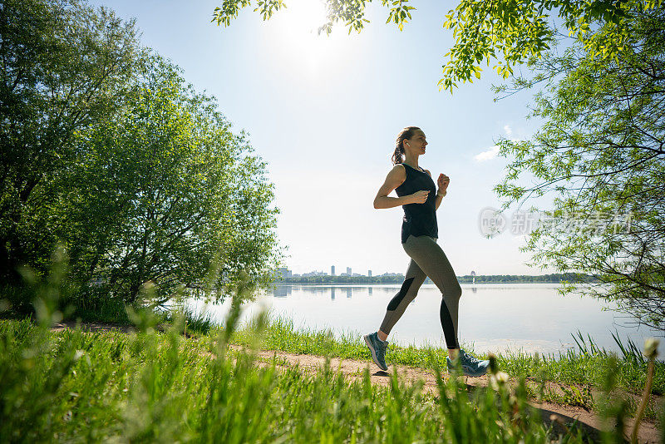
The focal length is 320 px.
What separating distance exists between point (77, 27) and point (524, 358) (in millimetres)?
19636

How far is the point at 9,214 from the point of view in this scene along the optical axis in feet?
35.4

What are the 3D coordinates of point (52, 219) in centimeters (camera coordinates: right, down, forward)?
(-940, -7, 1074)

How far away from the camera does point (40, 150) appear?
1184cm

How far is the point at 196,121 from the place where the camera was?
12742 mm

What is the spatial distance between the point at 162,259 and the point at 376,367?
7541mm

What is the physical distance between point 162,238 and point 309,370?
8.02m

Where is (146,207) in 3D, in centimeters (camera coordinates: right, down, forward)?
(-560, -44, 963)

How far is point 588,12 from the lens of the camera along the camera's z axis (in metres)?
4.52

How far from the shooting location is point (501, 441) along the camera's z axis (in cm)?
116

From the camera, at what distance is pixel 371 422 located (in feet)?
4.89

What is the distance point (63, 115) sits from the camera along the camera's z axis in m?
13.3

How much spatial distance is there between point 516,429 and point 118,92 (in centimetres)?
1799

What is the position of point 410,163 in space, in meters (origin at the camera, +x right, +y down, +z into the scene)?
(1.07, -0.81, 4.39)

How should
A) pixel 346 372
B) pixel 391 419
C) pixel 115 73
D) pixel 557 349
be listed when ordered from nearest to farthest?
pixel 391 419
pixel 346 372
pixel 557 349
pixel 115 73

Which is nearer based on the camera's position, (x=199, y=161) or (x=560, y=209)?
(x=560, y=209)

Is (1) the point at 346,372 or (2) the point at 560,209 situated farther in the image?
(2) the point at 560,209

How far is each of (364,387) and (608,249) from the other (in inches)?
279

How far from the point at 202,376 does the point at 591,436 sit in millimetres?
2451

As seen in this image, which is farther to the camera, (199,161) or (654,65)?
(199,161)

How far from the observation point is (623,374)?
12.1 ft

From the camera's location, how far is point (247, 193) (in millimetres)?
12195

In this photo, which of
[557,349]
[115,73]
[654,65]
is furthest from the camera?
[115,73]
